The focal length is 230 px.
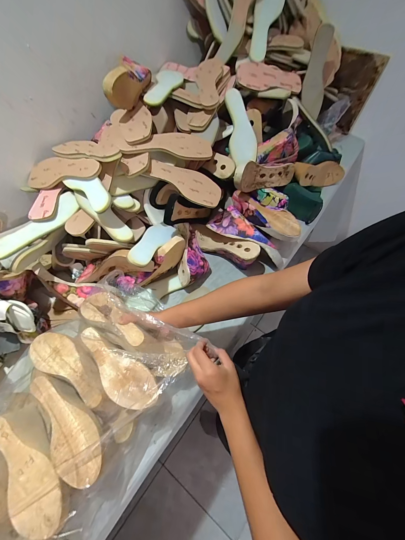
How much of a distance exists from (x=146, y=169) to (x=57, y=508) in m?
0.68

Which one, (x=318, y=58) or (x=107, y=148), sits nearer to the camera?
(x=107, y=148)

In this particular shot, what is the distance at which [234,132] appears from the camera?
0.66m

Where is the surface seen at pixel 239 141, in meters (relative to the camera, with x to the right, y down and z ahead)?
(0.111, -0.386, 0.675)

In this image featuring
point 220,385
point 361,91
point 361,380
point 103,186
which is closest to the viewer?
point 361,380

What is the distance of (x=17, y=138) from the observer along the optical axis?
568 mm

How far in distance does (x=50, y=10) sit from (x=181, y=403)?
95.3 centimetres

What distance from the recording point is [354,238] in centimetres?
27.4

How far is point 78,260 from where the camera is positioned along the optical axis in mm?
653

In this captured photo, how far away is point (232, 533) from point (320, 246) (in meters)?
1.42

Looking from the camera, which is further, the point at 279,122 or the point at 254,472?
the point at 279,122

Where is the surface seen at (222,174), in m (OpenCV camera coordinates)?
(0.056, -0.267, 0.626)

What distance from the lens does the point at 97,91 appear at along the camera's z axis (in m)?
0.68

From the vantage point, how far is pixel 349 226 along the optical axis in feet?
5.42

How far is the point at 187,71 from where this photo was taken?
0.74 m

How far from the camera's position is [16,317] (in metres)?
0.50

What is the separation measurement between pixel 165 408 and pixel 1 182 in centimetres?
71.1

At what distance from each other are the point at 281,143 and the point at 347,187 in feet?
3.25

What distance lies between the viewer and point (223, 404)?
362mm

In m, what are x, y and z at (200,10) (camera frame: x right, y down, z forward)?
(-0.007, -0.843, 0.732)

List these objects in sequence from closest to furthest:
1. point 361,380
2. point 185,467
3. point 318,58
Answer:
point 361,380, point 318,58, point 185,467

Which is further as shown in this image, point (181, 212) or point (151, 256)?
point (181, 212)

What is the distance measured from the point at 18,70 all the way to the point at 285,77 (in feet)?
2.47
